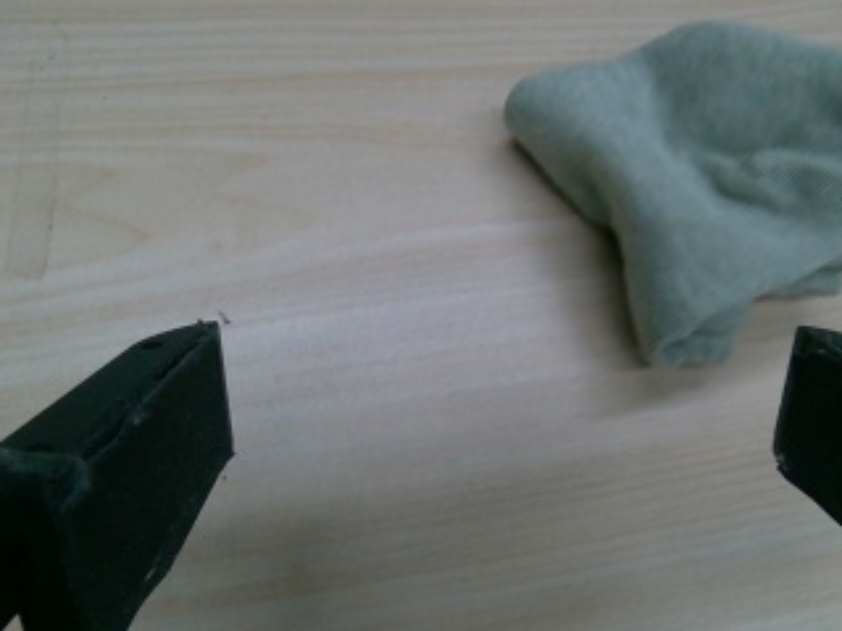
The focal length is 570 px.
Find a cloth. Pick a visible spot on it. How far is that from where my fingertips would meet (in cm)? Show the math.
Where the fingertips would meet: at (498, 353), depth ≈ 11.4 cm
Cloth: at (732, 169), depth ≈ 14.3 cm
Forward = object depth − fingertip depth = 14.3 − 11.4 = 2.9 cm
Right of the fingertips ≈ 6.1 cm
Down from the fingertips ≈ -4.4 cm
Total distance = √(forward² + right² + down²) = √(2.9² + 6.1² + (-4.4)²) = 8.1 cm
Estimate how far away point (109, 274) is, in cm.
13.9
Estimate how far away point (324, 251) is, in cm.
14.9
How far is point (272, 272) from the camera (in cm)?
14.4
